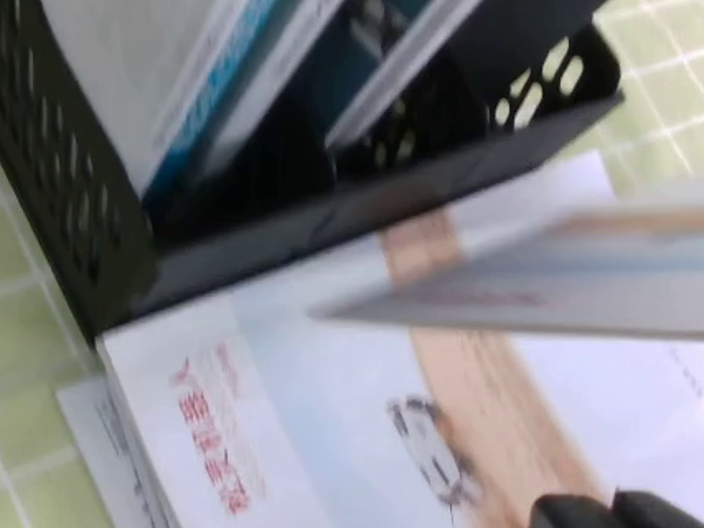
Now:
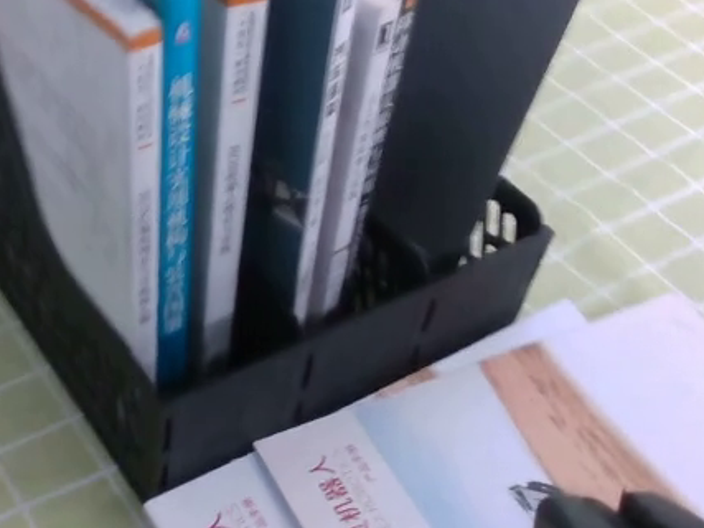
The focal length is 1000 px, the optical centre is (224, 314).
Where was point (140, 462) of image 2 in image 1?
[95, 285]
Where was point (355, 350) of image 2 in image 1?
[375, 204]
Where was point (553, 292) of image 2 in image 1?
[565, 147]
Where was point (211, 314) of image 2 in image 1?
[228, 133]
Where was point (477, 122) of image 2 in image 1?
out of view
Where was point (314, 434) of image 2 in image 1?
[298, 287]
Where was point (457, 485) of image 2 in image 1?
[443, 374]
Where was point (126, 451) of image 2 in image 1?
[73, 266]
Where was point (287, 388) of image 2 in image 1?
[291, 239]
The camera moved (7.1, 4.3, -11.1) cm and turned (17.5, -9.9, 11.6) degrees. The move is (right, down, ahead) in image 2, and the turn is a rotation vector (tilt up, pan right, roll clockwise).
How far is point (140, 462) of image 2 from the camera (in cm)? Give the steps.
Same point in image 1: (95, 285)
Lens distortion: small
Without the rotation = (95, 285) rotated by (-17.5, 9.9, -11.6) degrees = (296, 605)
Shift in x = 296 - 140 = 156 px
Pixels from centre = 296 - 224 = 72 px
Depth = (focal length * move right - pixels from centre * move ahead) / shift = (1000 * 7.1 - 72 * (-11.1)) / 156 = (7100 - (-799.2)) / 156 = 7899.2 / 156 = 50.6 cm
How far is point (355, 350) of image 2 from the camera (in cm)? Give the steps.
Same point in image 1: (375, 204)
Lens distortion: small
Without the rotation = (375, 204) rotated by (-17.5, 9.9, -11.6) degrees = (566, 465)
Shift in x = 566 - 355 = 211 px
Pixels from centre = 566 - 224 = 342 px
Depth = (focal length * move right - pixels from centre * move ahead) / shift = (1000 * 7.1 - 342 * (-11.1)) / 211 = (7100 - (-3796.2)) / 211 = 10896.2 / 211 = 51.6 cm
